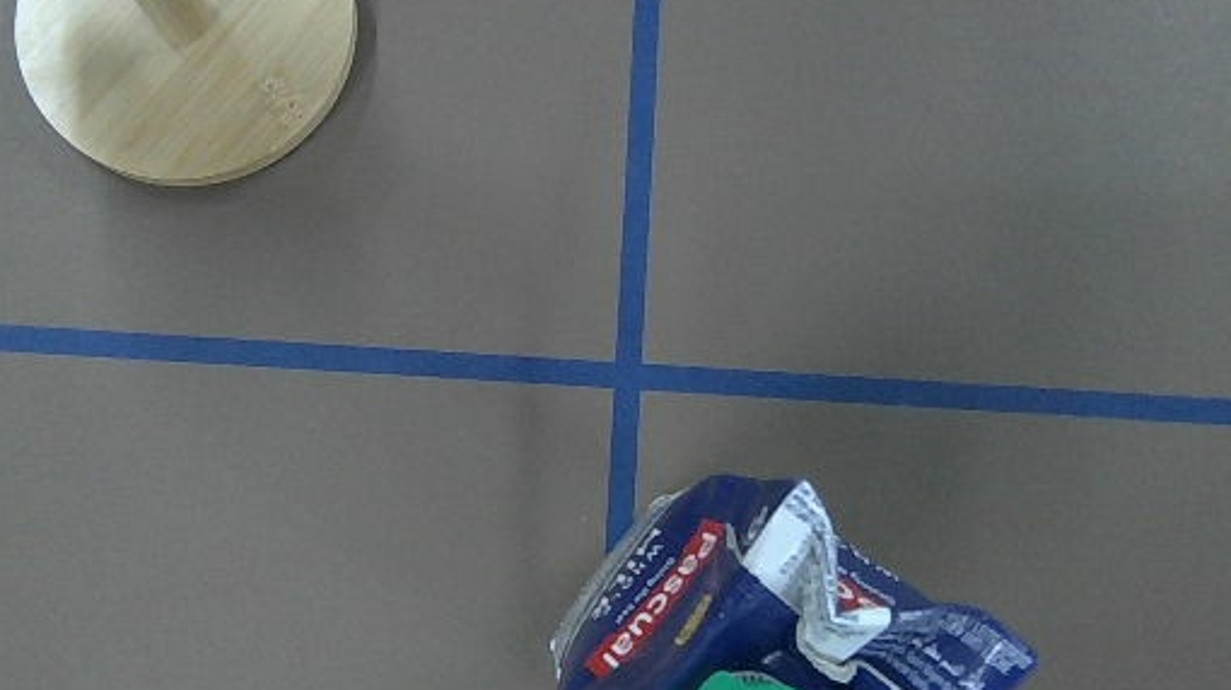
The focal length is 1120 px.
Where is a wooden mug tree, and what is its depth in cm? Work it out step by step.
Location: (187, 3)
Edges: (18, 4), (356, 12)
Size in pixels = √((356 − 18)² + (12 − 4)²) = 338 px
Actual size ≈ 12.5 cm
Distance = focal length × actual size / size in pixels = 1120 × 12.5 / 338 = 41.4 cm
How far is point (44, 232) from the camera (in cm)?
41.8
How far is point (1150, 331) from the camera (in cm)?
41.6
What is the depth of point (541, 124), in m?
0.424
